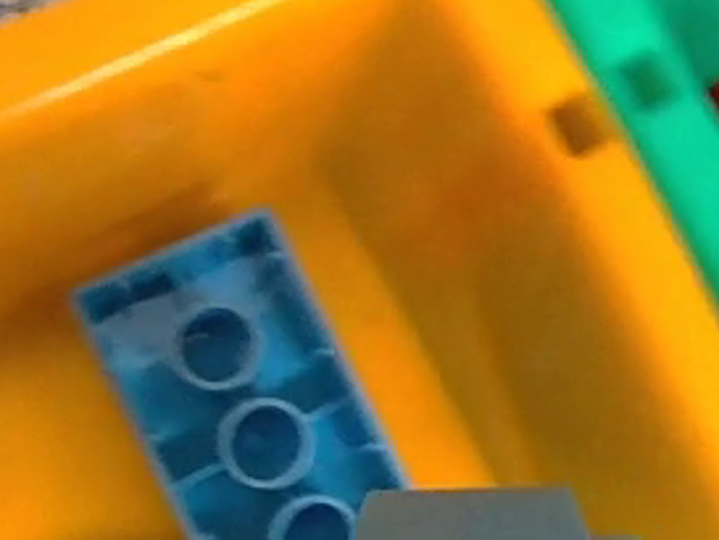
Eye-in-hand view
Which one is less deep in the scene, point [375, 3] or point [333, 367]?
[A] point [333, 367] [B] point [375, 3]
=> [B] point [375, 3]
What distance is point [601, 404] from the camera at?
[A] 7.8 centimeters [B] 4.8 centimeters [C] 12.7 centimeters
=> [C] 12.7 centimeters
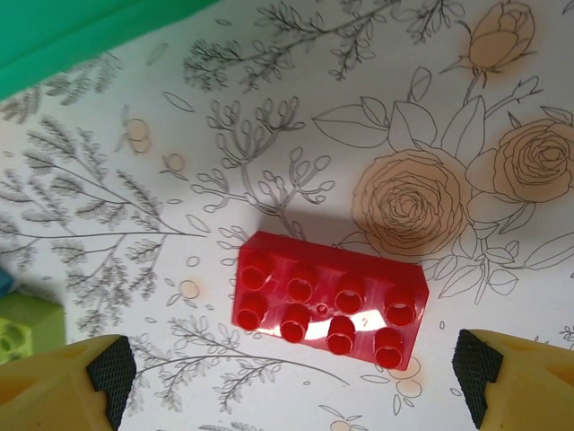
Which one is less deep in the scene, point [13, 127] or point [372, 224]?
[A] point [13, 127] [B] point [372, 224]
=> [B] point [372, 224]
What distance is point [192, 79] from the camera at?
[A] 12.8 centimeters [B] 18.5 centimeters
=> [A] 12.8 centimeters
